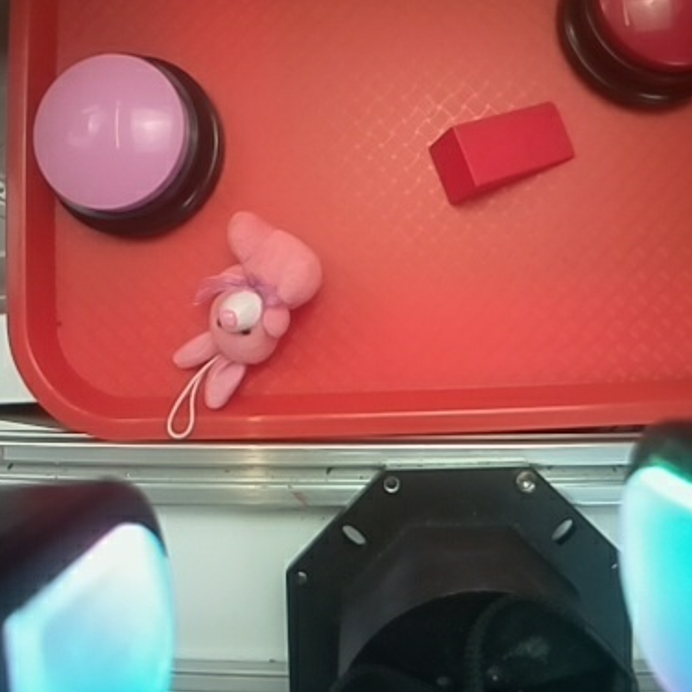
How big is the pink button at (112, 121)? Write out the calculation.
True span ~ 7.0 cm
Endpoints: (103, 211), (120, 55)
Span in the image = sqrt((120 - 103)**2 + (211 - 55)**2) = 157 px
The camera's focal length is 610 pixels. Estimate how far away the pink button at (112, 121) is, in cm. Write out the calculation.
Distance = focal length * true span / span in the image = 610 * 7.0 / 157 = 27.2 cm
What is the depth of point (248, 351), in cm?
26.6
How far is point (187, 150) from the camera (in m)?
0.27
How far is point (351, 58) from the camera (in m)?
0.30
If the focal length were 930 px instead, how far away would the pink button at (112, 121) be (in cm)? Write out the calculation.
Distance = focal length * true span / span in the image = 930 * 7.0 / 157 = 41.5 cm
